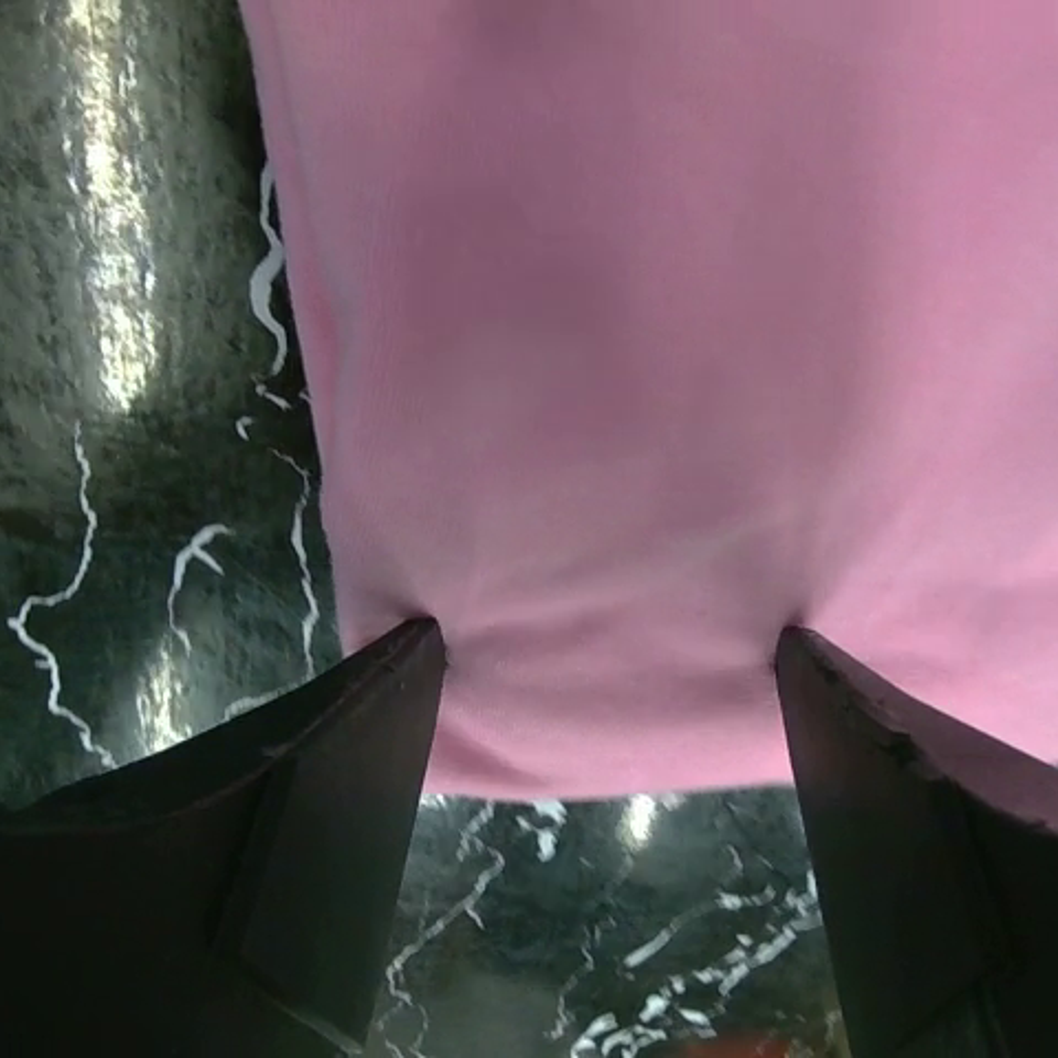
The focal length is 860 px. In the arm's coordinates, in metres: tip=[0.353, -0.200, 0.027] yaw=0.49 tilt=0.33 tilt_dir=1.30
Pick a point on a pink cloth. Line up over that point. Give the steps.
Pink cloth: at (884, 325)
Spot straight below the gripper: (599, 631)
Gap right in the image ≈ 0.043 m
Gap up in the image ≈ 0.054 m
Image right, in the arm's axes = (cos(yaw), sin(yaw)) = (cos(0.49), sin(0.49)) = (0.882, 0.471)
Image up, in the arm's axes = (-sin(yaw), cos(yaw)) = (-0.471, 0.882)
Move = gap right · image right + gap up · image up = 0.043 · (0.882, 0.471) + 0.054 · (-0.471, 0.882) = (0.012, 0.068) m
Goal = tip + move = (0.353, -0.200) + (0.012, 0.068) = (0.365, -0.132) m
Distance to move = √(0.012² + 0.068²) = 0.069 m
Lined up already (within 0.02 m)? 0.069 ≥ 0.02, so no
